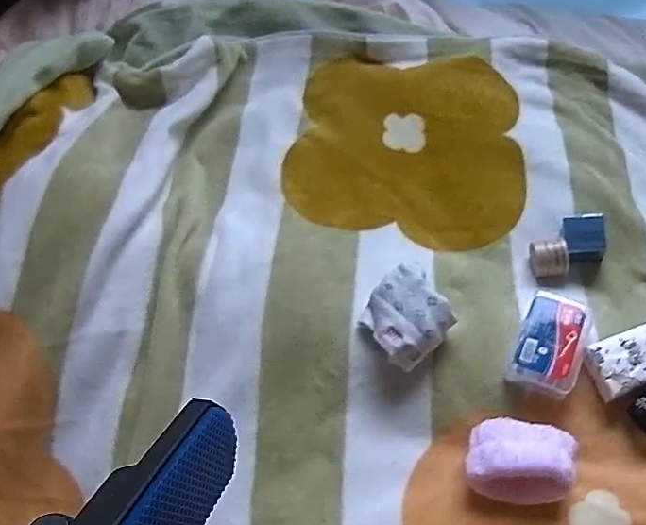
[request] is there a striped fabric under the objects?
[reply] Yes, the objects are lying on striped fabric.
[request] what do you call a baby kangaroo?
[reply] A baby kangaroo is called a joey.
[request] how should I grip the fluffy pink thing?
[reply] Gently around its sides; it looks soft.
[request] what depth is the dark blue cube located at (584, 234) at
[reply] 50.6 cm.
[request] what depth is the spot at pixel (422, 449) at
[reply] 44.6 cm.
[request] What depth does the camera see the spot at pixel (141, 420) at?
[reply] 49.2 cm.
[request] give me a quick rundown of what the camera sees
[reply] A green and white striped blanket with big mustard and orange flowers fills most of the view. Several small items sit on the right side, including a dark blue cube, a clear plastic case with a blue and red label, a crumpled pale bundle and a fluffy pink item. A black and blue gripper finger pokes in at the bottom left.
[request] Which is nearer to us in this shot, the blanket located at (180, 251) or the pink roll located at (520, 461)?
[reply] The pink roll.
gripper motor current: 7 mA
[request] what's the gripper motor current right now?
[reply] The gripper motor current is 7 mA.
